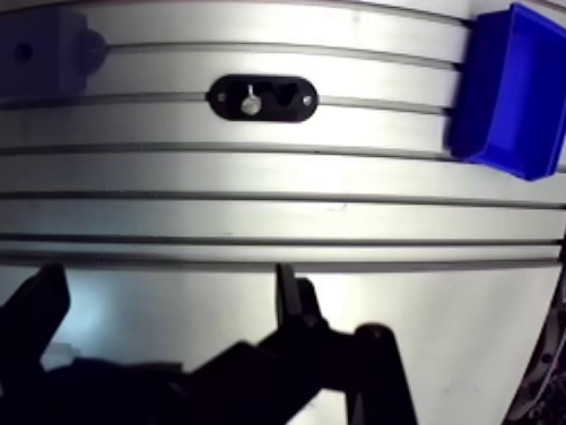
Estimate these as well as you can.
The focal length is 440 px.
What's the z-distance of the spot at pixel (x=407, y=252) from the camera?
About 48.5 centimetres.

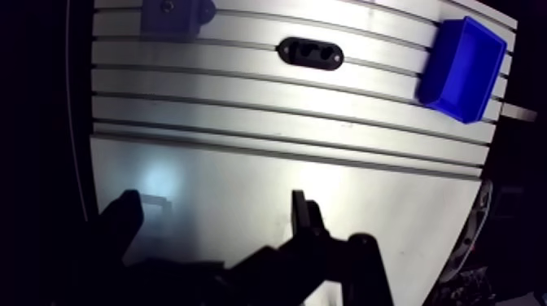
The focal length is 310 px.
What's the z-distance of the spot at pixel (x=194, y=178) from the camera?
About 54.7 centimetres.

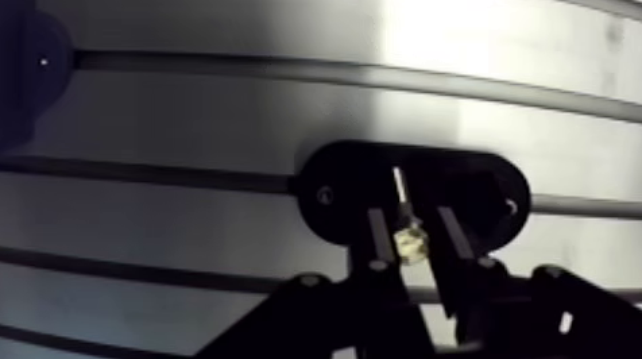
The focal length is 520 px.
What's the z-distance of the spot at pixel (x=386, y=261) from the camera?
About 14.2 centimetres.

